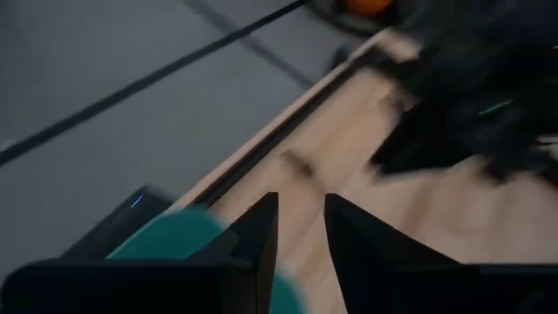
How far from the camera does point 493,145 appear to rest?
0.238 metres

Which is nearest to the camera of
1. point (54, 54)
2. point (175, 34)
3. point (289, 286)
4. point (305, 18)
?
point (289, 286)

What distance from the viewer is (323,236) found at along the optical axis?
42.0 centimetres

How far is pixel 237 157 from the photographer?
1.479 ft

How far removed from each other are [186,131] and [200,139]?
3.68 inches

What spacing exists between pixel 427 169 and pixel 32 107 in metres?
1.748

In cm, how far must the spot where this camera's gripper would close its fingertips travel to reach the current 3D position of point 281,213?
32.4

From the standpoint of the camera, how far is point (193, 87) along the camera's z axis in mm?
1640

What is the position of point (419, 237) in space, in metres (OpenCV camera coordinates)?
(0.223, 0.125, 0.451)

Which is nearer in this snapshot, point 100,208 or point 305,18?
point 100,208

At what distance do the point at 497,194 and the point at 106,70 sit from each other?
72.48 inches

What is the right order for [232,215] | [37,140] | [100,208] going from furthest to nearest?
1. [37,140]
2. [100,208]
3. [232,215]

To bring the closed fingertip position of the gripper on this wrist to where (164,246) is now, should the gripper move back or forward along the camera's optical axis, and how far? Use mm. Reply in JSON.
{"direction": "forward", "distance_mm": 196}

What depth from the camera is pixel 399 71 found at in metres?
0.657

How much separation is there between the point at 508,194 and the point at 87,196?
1415 mm

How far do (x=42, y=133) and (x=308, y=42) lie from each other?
1710 mm

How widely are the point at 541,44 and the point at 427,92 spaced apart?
0.310 feet

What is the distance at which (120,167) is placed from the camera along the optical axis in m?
1.285

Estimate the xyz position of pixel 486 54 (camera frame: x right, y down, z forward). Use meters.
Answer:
(0.187, -0.095, 0.253)

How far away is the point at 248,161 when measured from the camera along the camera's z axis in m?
0.454

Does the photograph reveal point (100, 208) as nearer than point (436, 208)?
No

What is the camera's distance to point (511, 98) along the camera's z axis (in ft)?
0.827

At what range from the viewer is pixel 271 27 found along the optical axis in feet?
6.904

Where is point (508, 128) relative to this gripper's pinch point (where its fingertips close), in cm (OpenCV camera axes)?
(18.1, -4.5, 12.4)

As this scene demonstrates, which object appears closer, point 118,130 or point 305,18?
point 118,130

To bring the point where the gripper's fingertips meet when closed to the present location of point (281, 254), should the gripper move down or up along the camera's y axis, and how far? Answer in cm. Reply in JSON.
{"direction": "down", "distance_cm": 11.3}

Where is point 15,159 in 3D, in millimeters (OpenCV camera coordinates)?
(-1148, -2, 1207)
